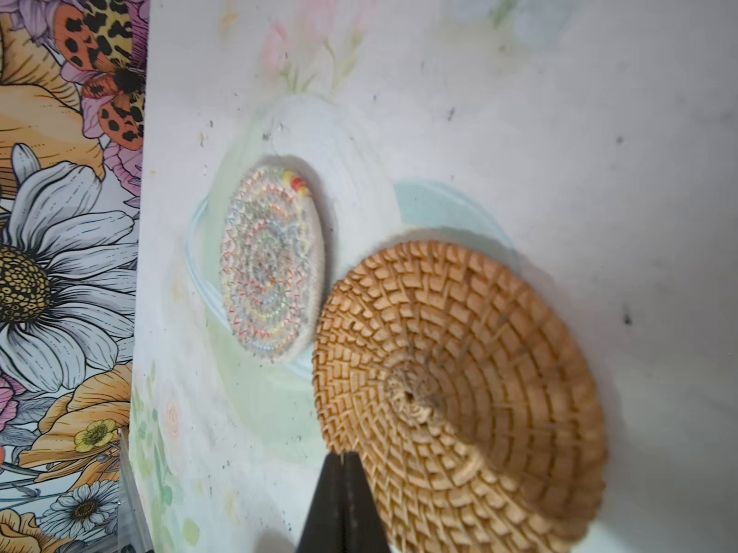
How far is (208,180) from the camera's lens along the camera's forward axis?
23.1 cm

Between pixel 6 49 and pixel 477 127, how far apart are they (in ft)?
1.567

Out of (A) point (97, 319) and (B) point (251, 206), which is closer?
(B) point (251, 206)

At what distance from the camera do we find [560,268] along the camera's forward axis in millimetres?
88

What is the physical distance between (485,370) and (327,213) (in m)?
0.092

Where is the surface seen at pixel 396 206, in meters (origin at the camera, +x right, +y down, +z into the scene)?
(0.010, -0.025, 0.121)

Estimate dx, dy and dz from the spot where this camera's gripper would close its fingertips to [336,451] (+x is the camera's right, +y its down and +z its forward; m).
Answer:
(-0.005, 0.018, 0.042)

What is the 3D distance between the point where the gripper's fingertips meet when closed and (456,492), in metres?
0.040

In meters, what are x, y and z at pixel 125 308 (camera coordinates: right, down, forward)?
(-0.384, 0.047, 0.452)

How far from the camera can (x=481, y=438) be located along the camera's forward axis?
96 millimetres

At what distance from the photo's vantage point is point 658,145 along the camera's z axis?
0.251ft

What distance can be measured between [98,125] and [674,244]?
1.706 feet

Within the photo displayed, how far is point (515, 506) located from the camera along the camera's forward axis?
8.8 centimetres

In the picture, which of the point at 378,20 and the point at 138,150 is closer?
the point at 378,20

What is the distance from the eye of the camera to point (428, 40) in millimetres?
112

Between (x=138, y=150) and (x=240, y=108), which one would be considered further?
(x=138, y=150)

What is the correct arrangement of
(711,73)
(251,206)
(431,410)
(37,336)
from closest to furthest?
(711,73), (431,410), (251,206), (37,336)

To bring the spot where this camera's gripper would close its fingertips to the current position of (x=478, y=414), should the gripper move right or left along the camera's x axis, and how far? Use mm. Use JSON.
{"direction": "right", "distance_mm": 43}

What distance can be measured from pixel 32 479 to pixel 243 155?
0.646 m

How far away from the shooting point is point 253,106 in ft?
0.614

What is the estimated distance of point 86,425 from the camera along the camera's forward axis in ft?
1.536

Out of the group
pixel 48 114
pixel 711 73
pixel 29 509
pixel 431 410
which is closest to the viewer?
pixel 711 73

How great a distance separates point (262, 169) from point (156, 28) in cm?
26.6

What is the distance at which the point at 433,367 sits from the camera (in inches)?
4.14

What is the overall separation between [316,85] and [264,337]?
124mm

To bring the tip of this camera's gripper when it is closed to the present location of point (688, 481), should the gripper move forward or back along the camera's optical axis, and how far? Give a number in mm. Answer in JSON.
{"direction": "back", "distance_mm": 22}

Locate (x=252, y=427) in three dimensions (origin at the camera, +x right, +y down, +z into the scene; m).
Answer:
(-0.079, 0.095, 0.197)
